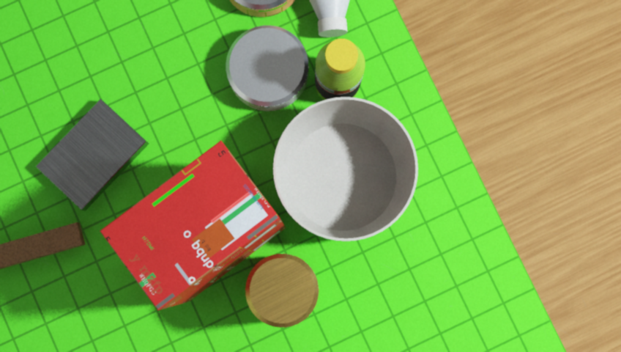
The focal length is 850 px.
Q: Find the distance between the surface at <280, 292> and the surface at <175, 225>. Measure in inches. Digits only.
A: 4.7
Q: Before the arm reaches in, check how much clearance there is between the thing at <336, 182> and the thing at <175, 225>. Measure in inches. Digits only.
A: 0.4
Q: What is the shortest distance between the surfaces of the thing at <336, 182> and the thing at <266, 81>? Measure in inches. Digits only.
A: 1.1
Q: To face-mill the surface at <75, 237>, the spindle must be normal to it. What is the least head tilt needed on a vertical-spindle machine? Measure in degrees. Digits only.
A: 1
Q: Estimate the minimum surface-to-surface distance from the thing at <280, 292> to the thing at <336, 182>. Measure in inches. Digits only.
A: 1.1
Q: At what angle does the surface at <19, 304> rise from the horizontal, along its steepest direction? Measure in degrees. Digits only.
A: 0
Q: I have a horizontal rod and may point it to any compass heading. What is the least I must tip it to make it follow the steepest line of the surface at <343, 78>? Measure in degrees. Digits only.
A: 65
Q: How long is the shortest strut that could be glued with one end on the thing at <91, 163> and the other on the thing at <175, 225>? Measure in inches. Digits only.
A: 2.5
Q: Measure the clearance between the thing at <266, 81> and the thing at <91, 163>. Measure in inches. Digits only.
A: 4.1
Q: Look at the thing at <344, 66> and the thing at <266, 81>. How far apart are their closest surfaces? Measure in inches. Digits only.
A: 0.3
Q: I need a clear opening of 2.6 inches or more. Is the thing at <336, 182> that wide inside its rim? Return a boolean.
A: True
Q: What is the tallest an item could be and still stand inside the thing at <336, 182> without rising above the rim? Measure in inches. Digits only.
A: 3.0
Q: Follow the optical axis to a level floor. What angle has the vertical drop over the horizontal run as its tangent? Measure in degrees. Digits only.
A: 84
